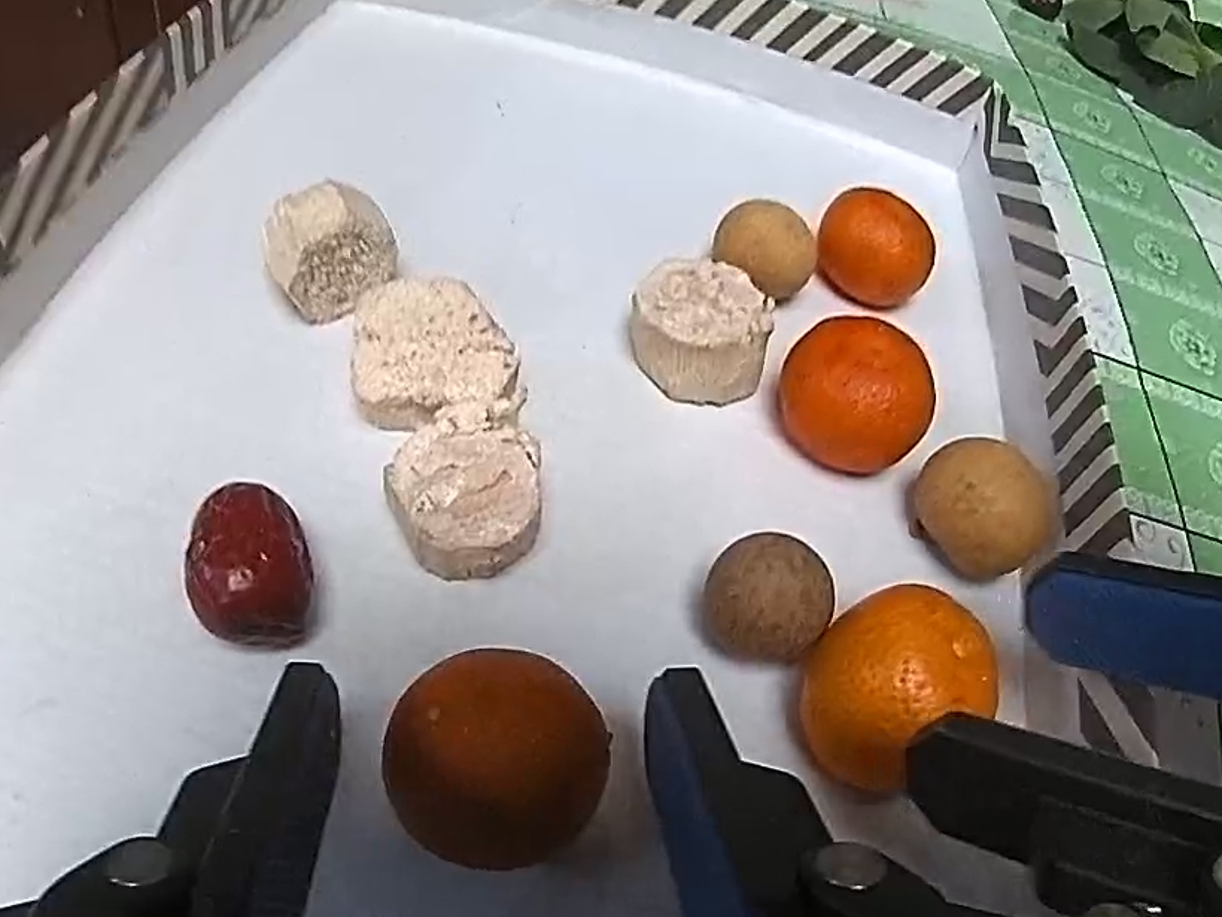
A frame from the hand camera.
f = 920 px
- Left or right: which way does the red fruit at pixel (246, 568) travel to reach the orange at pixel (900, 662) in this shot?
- Right.
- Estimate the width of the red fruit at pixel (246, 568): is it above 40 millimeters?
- No.
